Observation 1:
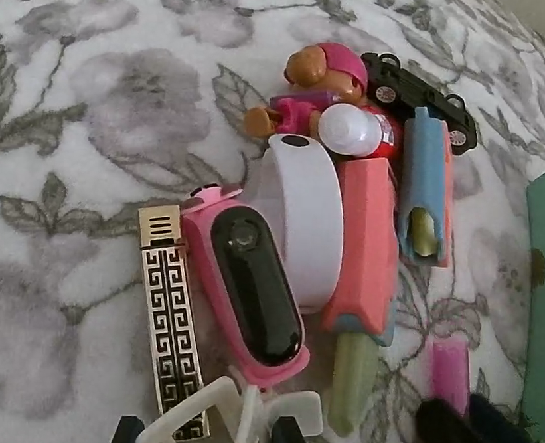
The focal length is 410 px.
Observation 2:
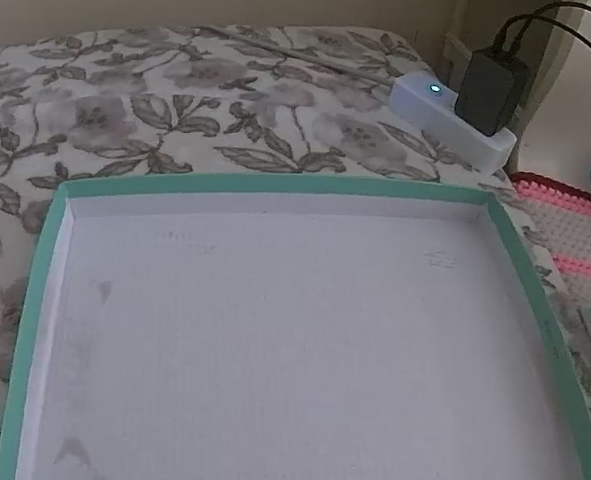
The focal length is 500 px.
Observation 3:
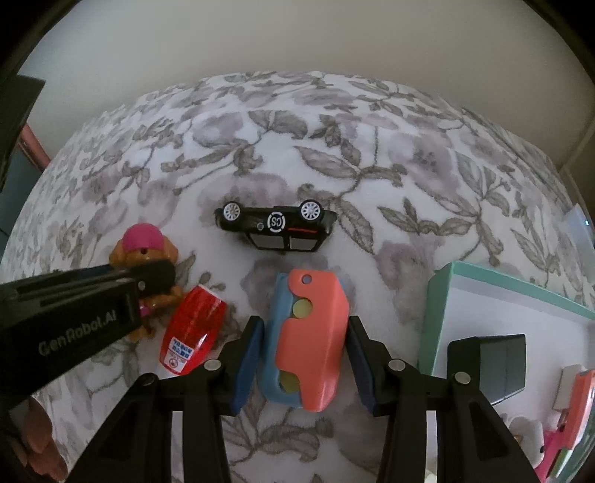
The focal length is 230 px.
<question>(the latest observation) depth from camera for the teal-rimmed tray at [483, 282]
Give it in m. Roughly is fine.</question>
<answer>0.11 m</answer>
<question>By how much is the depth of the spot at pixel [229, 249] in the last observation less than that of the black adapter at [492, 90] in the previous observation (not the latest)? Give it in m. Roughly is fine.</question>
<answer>0.22 m</answer>
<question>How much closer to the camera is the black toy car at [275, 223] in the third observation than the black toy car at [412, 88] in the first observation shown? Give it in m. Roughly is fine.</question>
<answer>0.08 m</answer>
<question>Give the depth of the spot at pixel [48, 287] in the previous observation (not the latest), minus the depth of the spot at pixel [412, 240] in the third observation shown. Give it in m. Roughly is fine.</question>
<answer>0.11 m</answer>
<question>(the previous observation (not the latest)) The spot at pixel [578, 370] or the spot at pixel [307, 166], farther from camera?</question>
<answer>the spot at pixel [307, 166]</answer>
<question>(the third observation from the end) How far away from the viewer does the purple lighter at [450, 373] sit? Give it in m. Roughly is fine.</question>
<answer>0.16 m</answer>
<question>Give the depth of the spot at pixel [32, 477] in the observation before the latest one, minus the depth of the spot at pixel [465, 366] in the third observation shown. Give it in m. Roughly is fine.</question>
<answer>0.10 m</answer>
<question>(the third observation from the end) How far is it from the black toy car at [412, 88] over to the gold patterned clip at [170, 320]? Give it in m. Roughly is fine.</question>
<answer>0.17 m</answer>
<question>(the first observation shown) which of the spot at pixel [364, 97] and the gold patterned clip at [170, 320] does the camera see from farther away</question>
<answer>the spot at pixel [364, 97]</answer>
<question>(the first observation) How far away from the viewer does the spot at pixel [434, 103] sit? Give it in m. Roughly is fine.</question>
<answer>0.20 m</answer>
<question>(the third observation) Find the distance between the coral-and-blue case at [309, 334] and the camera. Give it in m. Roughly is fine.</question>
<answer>0.10 m</answer>
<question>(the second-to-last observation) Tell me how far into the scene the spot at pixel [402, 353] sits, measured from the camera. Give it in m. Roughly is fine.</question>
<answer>0.27 m</answer>
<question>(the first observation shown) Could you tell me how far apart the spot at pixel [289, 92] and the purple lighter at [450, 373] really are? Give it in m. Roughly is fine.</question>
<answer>0.15 m</answer>
